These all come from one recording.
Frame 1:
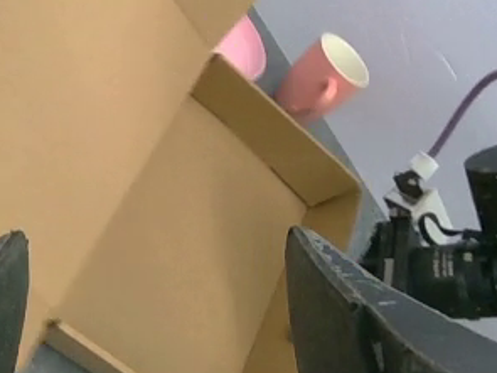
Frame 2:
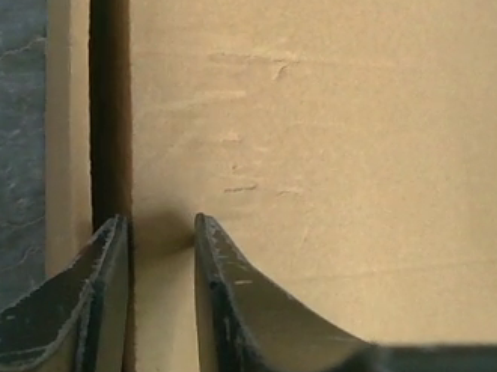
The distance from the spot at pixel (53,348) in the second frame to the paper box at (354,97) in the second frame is 12.8 centimeters.
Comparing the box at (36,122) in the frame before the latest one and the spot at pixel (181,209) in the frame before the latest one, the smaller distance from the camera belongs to the box at (36,122) in the frame before the latest one.
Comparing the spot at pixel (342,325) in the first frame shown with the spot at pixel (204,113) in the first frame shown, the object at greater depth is the spot at pixel (204,113) in the first frame shown.
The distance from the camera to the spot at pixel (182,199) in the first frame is 56.3 centimeters.
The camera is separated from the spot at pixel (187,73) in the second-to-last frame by 51.1 centimeters.
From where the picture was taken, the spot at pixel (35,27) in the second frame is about 18.8 centimeters away.
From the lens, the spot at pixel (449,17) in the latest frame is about 20.0 centimeters away.
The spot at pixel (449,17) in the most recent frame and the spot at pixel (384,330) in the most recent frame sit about 10.2 centimeters from each other.
